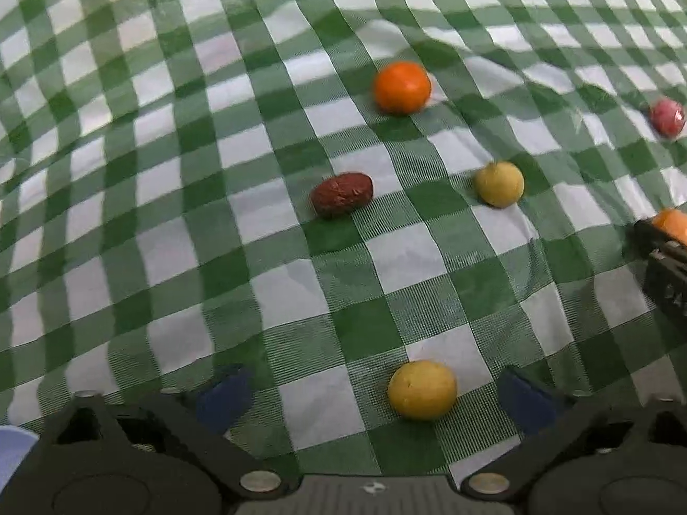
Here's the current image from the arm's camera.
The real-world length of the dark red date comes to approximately 1.3 inches.
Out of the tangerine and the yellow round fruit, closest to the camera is the yellow round fruit.
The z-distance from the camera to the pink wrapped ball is 8.9 inches.
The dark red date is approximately 0.8 inches in width.
